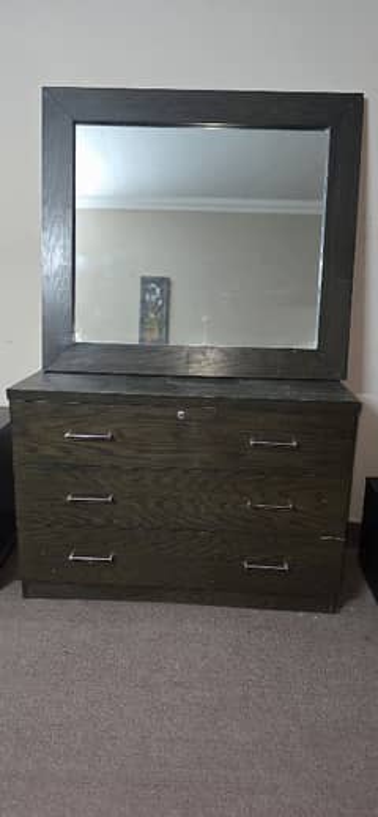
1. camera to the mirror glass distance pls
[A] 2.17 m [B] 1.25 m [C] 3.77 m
[A] 2.17 m
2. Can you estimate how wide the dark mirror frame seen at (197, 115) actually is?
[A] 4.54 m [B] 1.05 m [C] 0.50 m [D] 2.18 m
[B] 1.05 m
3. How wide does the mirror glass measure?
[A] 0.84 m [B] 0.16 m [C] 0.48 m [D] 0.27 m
[A] 0.84 m
